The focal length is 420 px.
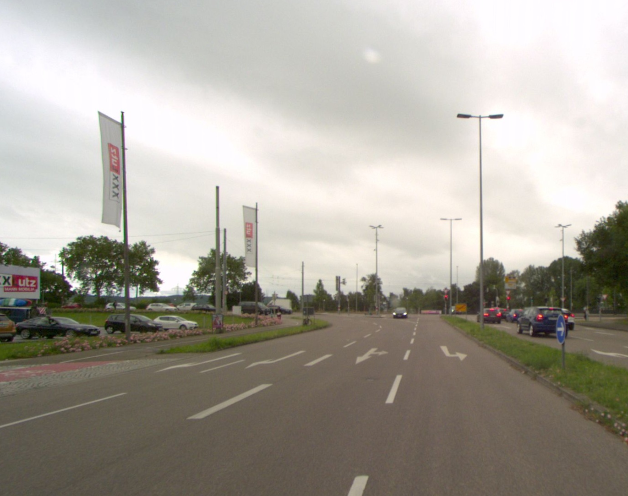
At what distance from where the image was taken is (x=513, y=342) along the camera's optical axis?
51.1ft

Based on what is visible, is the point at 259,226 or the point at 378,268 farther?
the point at 378,268

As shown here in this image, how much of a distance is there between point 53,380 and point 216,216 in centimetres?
1829

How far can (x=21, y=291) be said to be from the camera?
6569cm

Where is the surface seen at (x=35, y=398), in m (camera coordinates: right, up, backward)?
(-5.98, -3.47, -10.84)

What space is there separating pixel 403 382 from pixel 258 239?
30.6m

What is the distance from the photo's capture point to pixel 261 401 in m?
8.11

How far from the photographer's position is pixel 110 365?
16247mm

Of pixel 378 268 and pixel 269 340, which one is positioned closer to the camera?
pixel 269 340

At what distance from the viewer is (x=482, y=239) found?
72.2 ft

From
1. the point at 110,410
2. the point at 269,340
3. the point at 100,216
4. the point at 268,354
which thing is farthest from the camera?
the point at 269,340

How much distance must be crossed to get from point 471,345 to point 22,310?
37.6 m

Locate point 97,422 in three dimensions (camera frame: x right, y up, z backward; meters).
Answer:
(-3.42, -2.92, -7.63)

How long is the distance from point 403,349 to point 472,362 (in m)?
5.25

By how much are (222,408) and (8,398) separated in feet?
19.7

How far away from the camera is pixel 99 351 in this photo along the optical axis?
20.3m

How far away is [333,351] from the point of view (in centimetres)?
1717

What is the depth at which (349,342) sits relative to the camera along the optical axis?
21.3 metres

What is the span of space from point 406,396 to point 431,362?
15.5ft

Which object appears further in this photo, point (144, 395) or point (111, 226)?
point (111, 226)

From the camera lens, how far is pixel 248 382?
10701 millimetres

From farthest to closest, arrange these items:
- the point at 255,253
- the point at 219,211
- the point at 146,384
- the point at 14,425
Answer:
the point at 255,253
the point at 219,211
the point at 146,384
the point at 14,425

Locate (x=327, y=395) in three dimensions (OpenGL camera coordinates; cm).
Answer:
(31, -294, -820)
